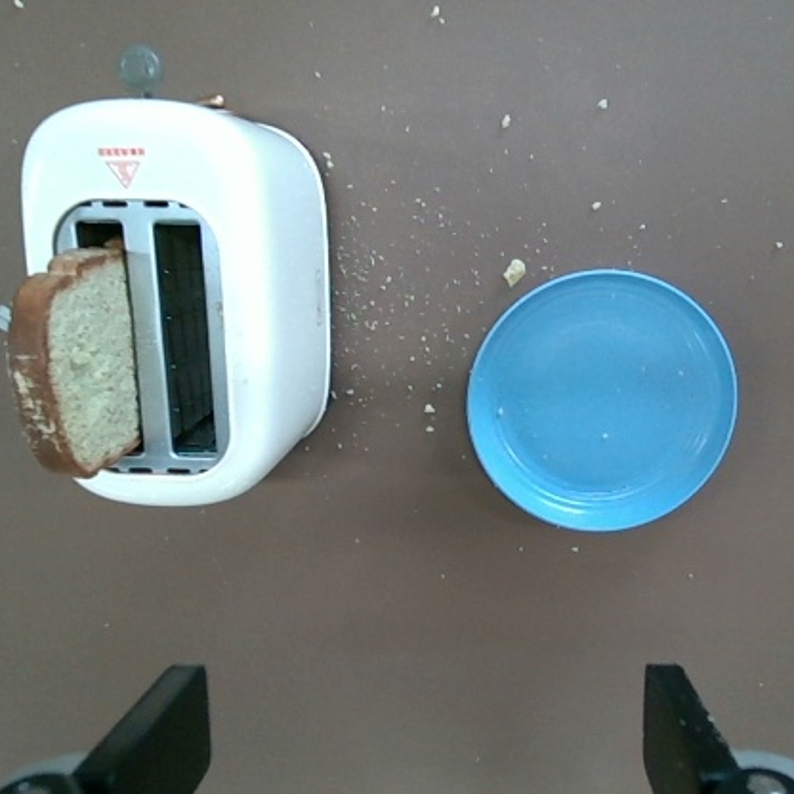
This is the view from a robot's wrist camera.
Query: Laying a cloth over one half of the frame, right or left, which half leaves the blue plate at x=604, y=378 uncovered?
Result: left
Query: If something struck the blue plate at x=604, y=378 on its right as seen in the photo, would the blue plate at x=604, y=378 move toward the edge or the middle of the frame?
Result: the middle
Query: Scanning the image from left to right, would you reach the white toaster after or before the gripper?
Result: before
